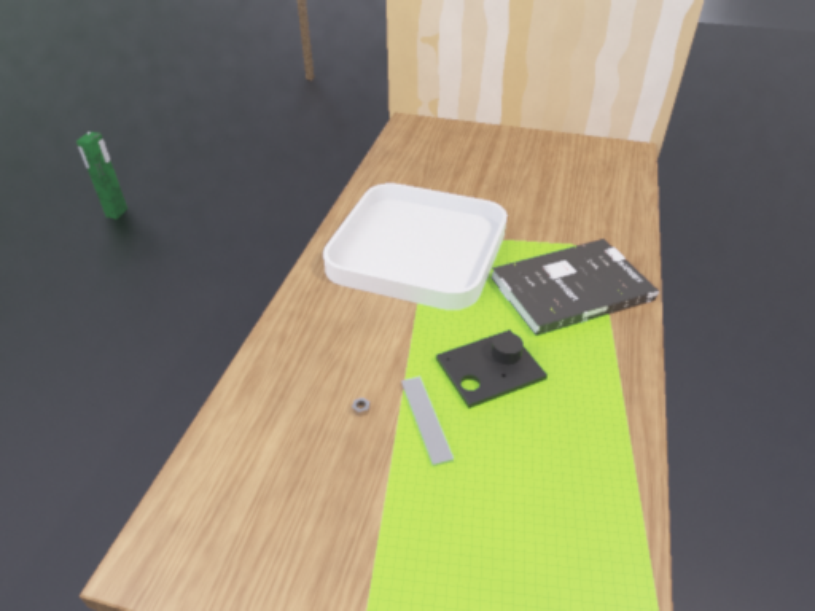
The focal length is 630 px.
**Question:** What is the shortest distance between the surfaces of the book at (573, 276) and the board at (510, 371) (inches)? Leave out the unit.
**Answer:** 1.2

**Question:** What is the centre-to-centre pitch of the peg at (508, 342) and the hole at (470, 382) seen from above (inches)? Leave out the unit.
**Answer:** 2.7

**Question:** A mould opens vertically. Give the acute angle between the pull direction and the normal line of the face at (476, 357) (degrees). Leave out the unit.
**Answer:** 0

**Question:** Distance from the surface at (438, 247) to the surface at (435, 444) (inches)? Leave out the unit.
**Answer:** 14.6

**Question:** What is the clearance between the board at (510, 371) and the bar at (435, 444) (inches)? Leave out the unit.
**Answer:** 1.3

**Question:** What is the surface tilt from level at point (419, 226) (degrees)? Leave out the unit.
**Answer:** 0

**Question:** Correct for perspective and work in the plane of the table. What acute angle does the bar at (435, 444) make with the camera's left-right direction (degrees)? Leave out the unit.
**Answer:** 73

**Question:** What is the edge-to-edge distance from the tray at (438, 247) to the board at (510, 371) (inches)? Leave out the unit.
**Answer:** 2.8

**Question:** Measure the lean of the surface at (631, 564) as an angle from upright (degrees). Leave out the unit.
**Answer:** 90

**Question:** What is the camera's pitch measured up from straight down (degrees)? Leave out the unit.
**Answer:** 48

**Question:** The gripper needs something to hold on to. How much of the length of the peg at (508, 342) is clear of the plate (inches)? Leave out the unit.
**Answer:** 0.8

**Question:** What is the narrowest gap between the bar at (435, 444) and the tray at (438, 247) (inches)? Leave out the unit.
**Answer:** 5.3

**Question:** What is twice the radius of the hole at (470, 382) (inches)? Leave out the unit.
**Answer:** 1.0

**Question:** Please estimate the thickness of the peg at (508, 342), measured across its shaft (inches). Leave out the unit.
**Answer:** 1.5

